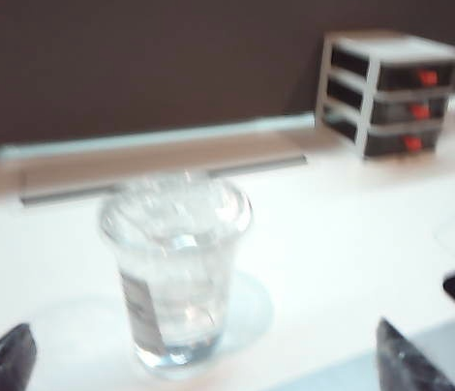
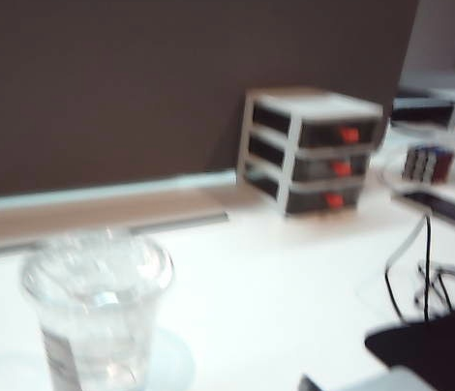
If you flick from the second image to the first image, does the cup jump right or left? Right.
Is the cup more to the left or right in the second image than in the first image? Left.
